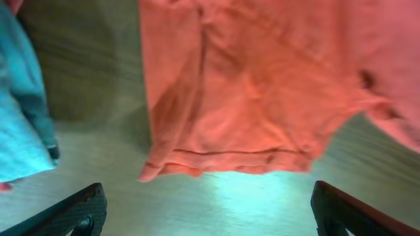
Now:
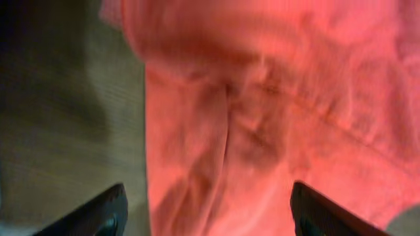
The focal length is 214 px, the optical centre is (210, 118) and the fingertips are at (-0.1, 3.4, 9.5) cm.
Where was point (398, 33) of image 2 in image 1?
out of view
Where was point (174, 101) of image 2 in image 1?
[161, 21]
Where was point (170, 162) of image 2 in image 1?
[161, 72]
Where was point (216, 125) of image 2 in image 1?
[193, 41]
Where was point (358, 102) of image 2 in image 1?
[308, 25]
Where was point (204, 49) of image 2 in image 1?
out of view
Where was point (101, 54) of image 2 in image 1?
out of view
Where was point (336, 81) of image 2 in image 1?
[289, 7]
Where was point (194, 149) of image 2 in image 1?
[177, 61]
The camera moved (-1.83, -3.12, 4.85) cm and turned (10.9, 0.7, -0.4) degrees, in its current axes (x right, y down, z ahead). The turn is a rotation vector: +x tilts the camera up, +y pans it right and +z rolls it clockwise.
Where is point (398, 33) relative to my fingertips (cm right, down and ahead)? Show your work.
In image 1: out of view, so can't triangulate
Depth by eye ≈ 12.9 cm
Right of the camera ≈ 11.5 cm
Down from the camera ≈ -5.2 cm
From the fingertips = (right, down, depth) - fingertips = (11.5, -5.2, 12.9) - (-0.1, 3.4, 9.5) = (11.6, -8.6, 3.4) cm
Between the fingers? no
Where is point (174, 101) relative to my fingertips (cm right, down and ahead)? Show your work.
In image 1: (161, 21)
Lens distortion: small
Without the rotation = (161, 21) rotated by (-10.9, -0.7, 0.4) degrees = (162, 66)
Shift in y = 66 - 101 = -35 px
Pixels from centre = 66 - 118 = -52 px
Depth = (focal length * move down - pixels from centre * move ahead) / shift = (214 * (-3.12) - (-52) * 4.85) / (-35) = (-667.68 - (-252.2)) / (-35) = -415.48 / (-35) = 11.9 cm
Right of the camera = (x - centre x) * depth / focal length = (174 - 210) * 11.9 / 214 = -2.0 cm
Down from the camera = (y - centre y) * depth / focal length = (101 - 118) * 11.9 / 214 = -0.9 cm
From the fingertips = (right, down, depth) - fingertips = (-2.0, -0.9, 11.9) - (-0.1, 3.4, 9.5) = (-1.9, -4.3, 2.4) cm
Between the fingers? no
